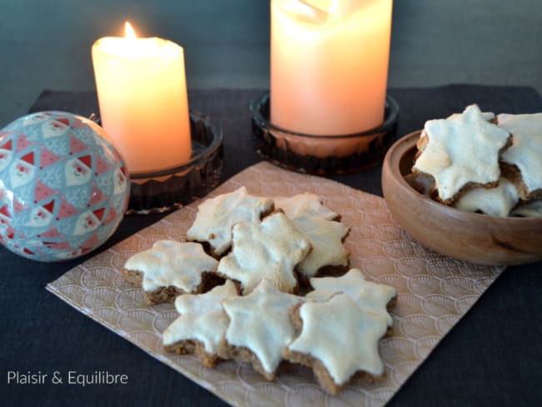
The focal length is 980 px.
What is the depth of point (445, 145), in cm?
56.7
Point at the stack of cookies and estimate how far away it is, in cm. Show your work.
Location: (268, 289)
Edge pixels: (141, 252), (388, 332)
Size in pixels = sqrt((388 - 141)**2 + (332 - 252)**2) = 260 px
Actual size ~ 14.4 cm
Distance from the camera = focal length * actual size / size in pixels = 980 * 14.4 / 260 = 54.3 cm
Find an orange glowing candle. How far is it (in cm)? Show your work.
Location: (143, 100)
Edge pixels: (127, 22), (162, 168)
Size in pixels = sqrt((162 - 127)**2 + (168 - 22)**2) = 150 px
Actual size ~ 9.8 cm
Distance from the camera = focal length * actual size / size in pixels = 980 * 9.8 / 150 = 64.0 cm
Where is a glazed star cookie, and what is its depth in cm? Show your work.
Location: (337, 342)
Edge pixels: (290, 314), (383, 370)
Size in pixels = sqrt((383 - 290)**2 + (370 - 314)**2) = 109 px
Actual size ~ 5.6 cm
Distance from the camera = focal length * actual size / size in pixels = 980 * 5.6 / 109 = 50.3 cm
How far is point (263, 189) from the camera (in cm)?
67.4
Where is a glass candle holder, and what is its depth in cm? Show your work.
Location: (322, 145)
Edge pixels: (253, 140), (388, 147)
Size in pixels = sqrt((388 - 253)**2 + (147 - 140)**2) = 135 px
Actual size ~ 9.6 cm
Distance from the camera = focal length * actual size / size in pixels = 980 * 9.6 / 135 = 69.7 cm
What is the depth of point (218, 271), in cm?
55.4
